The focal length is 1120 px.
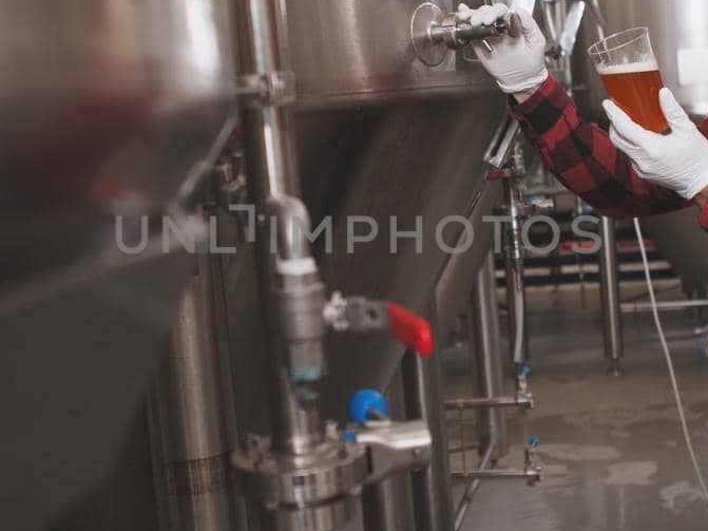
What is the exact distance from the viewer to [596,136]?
1.46m

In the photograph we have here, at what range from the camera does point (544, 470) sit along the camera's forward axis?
3.37 m

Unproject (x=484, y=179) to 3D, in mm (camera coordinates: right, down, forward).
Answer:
(238, -156, 2035)

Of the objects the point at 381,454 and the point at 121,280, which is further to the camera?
the point at 381,454

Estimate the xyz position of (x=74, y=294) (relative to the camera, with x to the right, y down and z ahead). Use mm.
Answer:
(-102, 10, 412)

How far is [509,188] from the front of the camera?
2.82 metres

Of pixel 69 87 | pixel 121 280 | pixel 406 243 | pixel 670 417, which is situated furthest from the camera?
pixel 670 417

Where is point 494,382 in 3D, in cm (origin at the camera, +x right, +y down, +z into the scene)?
(41, 34, 330)

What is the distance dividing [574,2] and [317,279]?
6.59 feet

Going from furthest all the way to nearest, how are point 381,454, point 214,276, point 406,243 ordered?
point 406,243, point 214,276, point 381,454

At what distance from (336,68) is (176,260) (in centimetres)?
71

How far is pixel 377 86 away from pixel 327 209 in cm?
18

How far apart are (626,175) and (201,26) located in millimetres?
1048

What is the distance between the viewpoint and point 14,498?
0.44 meters

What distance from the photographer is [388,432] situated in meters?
0.75

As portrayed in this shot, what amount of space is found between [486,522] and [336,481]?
2.40 metres

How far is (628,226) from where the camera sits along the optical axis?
5344mm

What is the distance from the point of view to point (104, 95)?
0.40 metres

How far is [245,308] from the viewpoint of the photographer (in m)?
1.31

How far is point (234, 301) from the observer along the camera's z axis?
1289 millimetres

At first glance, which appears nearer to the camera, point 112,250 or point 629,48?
point 112,250

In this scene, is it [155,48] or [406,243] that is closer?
[155,48]

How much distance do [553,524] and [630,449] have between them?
0.69 meters
